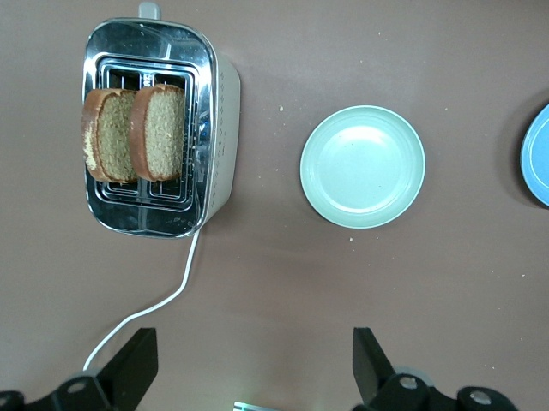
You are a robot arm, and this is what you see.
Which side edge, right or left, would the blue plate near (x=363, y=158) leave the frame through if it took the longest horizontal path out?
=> Left
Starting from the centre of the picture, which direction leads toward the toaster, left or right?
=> Left
